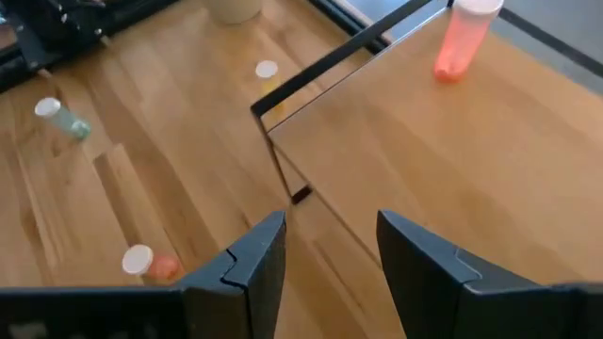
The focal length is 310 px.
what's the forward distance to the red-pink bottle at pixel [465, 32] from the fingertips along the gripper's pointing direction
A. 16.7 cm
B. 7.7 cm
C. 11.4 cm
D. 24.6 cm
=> C
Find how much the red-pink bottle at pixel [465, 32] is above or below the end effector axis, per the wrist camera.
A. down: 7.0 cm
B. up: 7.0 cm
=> B
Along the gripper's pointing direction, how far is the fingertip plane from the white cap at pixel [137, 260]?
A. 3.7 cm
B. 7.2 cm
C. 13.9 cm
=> C
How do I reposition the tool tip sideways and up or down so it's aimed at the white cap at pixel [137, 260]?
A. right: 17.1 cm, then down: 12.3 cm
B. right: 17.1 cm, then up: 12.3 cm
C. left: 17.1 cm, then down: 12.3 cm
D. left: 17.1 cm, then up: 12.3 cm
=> C
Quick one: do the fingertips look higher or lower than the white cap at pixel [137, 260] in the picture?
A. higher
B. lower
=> A
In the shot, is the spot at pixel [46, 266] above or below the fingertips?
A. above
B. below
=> B
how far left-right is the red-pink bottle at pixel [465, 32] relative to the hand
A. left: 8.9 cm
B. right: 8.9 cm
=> B
